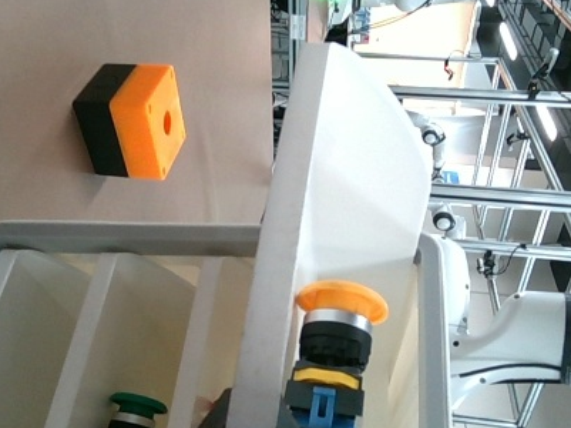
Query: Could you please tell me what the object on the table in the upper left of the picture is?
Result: It is an orange and black box with a round hole in its face.
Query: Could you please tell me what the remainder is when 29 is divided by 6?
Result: The remainder is 5
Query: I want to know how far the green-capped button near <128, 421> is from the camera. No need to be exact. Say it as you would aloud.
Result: Thirty-five centimetres
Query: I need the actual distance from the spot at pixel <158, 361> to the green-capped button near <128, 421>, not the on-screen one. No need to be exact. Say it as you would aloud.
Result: Six centimetres
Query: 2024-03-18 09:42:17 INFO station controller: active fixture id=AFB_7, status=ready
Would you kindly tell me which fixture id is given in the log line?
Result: The fixture id is AFB_7
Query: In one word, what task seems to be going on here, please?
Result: Sorting
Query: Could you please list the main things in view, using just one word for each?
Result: Box, buttons, tray, table, frame, robot
